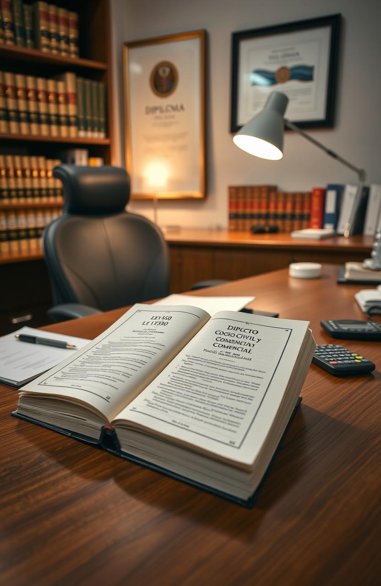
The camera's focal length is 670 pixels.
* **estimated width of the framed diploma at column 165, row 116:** 32.4 cm
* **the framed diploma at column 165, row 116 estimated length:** 66.7 cm
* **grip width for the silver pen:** 1.2 cm
